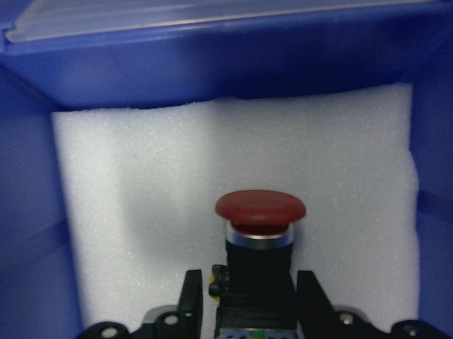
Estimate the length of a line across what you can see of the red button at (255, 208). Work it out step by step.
Actual size ≈ 3.8 cm
Edge pixels: (215, 208), (304, 208)
Size in pixels = 304 − 215 = 89 px
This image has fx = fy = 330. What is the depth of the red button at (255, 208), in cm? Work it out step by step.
Distance = focal length × actual size ÷ size in pixels = 330 × 3.8 ÷ 89 = 14.1 cm
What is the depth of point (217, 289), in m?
0.140
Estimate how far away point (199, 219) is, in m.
0.163
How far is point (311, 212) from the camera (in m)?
0.162
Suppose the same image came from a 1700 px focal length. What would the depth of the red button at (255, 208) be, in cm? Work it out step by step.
Distance = focal length × actual size ÷ size in pixels = 1700 × 3.8 ÷ 89 = 72.6 cm
